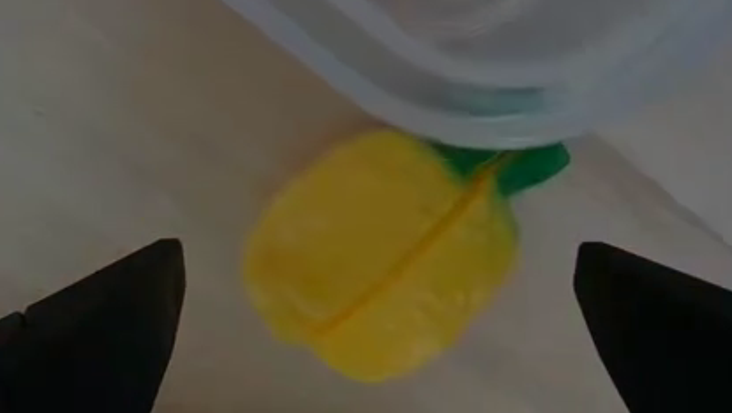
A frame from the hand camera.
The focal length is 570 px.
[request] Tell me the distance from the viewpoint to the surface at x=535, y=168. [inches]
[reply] That's 4.9 in.
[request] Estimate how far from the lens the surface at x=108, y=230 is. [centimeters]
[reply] That's 12.6 cm.
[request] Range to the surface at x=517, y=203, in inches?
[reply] 5.5 in or so.
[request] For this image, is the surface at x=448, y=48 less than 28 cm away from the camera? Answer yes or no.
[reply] Yes
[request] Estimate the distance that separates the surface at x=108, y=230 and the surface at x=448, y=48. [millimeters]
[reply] 86 mm
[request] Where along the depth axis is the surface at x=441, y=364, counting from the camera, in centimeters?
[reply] 15.2 cm from the camera.
